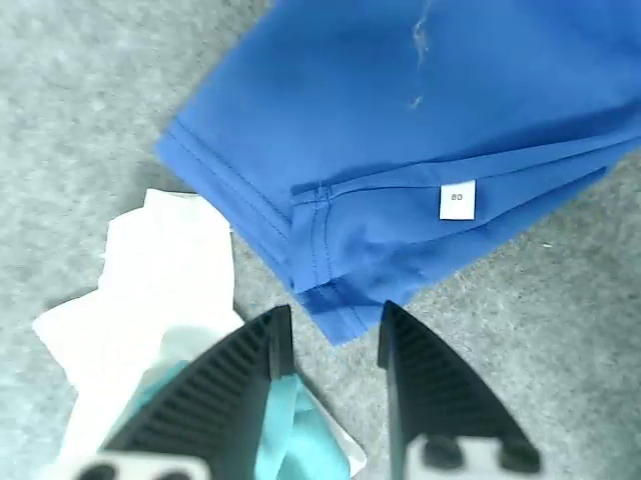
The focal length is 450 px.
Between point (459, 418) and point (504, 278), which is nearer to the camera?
point (459, 418)

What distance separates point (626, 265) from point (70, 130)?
270 millimetres

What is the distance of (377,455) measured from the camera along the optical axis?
0.251 metres

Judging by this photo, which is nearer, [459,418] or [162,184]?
[459,418]

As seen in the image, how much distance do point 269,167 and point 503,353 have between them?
5.78 inches

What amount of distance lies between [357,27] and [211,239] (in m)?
0.117

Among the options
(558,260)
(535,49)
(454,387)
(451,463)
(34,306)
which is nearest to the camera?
(451,463)

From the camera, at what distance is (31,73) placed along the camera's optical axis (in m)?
0.218

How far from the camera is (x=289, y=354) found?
0.402 feet

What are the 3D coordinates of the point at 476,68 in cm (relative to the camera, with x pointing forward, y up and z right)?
(19.0, 7.2, 6.6)

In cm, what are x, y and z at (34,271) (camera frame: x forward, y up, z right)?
(24.9, -1.7, -15.6)

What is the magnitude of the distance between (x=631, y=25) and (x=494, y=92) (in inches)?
2.20

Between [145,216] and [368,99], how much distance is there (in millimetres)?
118

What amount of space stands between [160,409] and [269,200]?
142mm

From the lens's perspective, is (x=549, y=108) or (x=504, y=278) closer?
(x=549, y=108)

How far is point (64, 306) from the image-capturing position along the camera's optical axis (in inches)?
9.77

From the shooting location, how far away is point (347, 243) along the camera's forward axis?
215 millimetres

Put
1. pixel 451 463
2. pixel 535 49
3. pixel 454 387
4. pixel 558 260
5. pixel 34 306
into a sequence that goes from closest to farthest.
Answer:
pixel 451 463, pixel 454 387, pixel 535 49, pixel 558 260, pixel 34 306

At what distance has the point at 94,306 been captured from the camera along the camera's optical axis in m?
0.239

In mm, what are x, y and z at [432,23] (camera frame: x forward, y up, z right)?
(187, 90, 47)

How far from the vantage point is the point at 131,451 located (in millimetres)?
79

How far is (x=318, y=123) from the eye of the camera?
205mm

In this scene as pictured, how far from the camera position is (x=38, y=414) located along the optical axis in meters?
0.279
